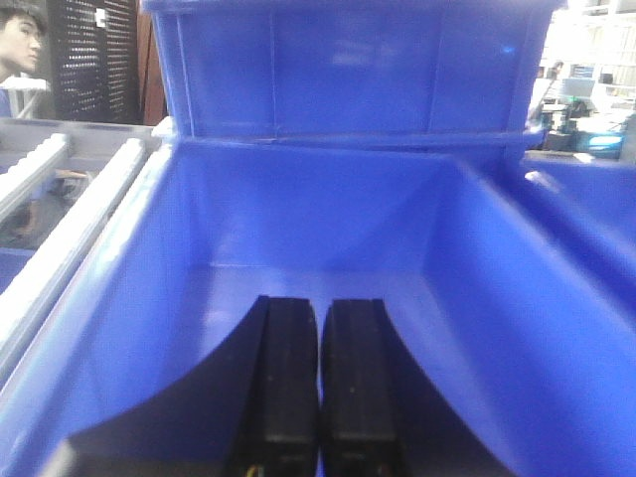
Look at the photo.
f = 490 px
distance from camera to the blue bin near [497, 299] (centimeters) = 46
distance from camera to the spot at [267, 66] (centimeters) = 56
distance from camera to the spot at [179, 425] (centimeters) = 7
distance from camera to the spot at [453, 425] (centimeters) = 8
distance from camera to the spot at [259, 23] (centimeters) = 54
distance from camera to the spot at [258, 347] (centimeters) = 10
